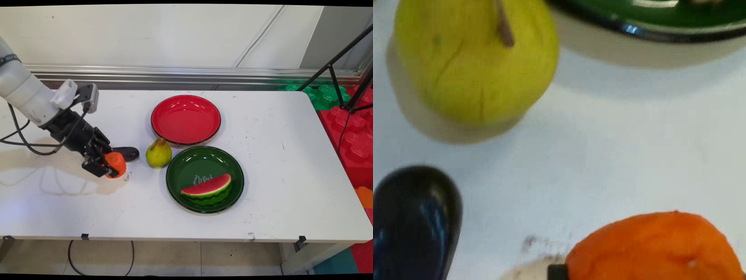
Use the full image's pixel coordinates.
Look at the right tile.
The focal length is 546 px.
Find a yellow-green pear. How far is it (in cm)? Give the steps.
Position in the image: (475, 52)
Opposite edges: (396, 52), (558, 52)
Apparent size = 558 - 396 = 162 px
Real size ≈ 7.2 cm
Distance = focal length · real size / apparent size = 546 · 7.2 / 162 = 24.3 cm
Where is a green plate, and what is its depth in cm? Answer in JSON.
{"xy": [679, 20], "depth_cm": 29.6}
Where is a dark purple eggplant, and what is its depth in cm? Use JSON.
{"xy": [394, 279], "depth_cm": 23.9}
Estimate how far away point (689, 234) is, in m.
0.162
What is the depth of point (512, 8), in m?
0.228
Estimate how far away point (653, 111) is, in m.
0.303
